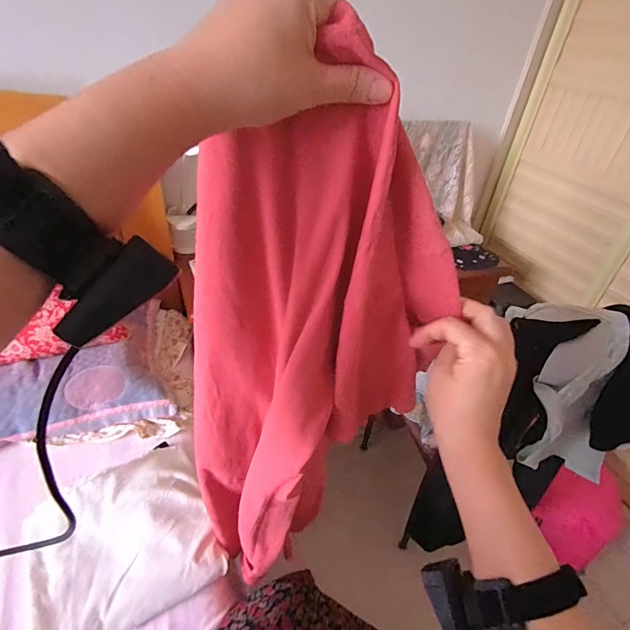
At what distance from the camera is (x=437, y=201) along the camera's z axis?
144.2cm

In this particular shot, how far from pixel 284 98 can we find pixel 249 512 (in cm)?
46.8

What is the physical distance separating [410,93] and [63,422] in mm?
1365

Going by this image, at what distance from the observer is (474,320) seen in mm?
350

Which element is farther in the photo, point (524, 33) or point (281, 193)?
point (524, 33)

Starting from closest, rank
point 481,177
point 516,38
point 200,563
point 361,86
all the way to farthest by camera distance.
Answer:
point 361,86 → point 200,563 → point 516,38 → point 481,177

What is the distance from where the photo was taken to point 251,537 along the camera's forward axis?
1.839ft

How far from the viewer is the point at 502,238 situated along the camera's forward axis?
1.71 meters

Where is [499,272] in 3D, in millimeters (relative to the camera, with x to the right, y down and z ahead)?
(617, -138, 1298)

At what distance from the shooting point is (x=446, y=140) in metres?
1.35

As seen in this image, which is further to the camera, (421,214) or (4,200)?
(421,214)

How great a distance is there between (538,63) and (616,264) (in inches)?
30.85

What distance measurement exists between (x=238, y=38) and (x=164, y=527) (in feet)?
2.32

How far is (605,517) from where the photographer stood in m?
1.05

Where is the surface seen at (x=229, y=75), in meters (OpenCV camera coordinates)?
(-0.044, -0.125, 0.216)

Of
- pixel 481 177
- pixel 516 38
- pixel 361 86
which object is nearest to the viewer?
pixel 361 86

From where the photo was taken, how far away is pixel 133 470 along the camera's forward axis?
28.22 inches

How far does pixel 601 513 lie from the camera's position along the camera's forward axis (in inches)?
41.25

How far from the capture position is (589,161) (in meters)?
1.33

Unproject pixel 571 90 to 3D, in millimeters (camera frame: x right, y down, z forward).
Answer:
(887, -770, 1376)

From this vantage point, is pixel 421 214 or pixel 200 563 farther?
pixel 200 563

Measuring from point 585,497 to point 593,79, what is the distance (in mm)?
1310

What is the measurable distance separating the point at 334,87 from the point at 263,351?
247 mm
